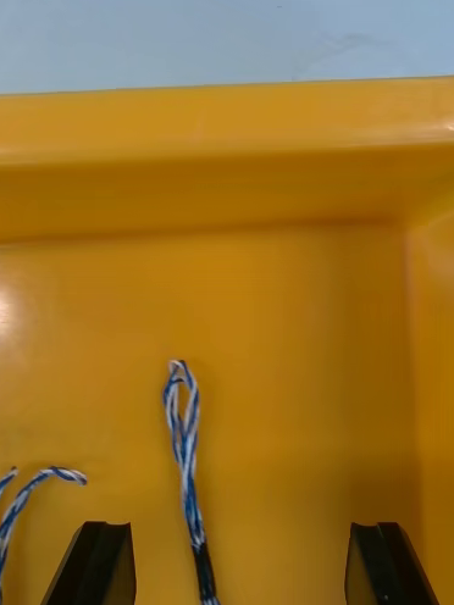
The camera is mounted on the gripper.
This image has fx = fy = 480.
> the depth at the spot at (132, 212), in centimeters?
13.9 cm
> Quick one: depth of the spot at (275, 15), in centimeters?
17.3 cm
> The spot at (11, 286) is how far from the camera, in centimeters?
16.0 cm
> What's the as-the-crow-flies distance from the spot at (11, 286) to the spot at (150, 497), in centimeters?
8.3 cm
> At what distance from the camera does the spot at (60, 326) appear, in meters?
0.160 m
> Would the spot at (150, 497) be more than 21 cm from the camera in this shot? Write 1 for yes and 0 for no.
0
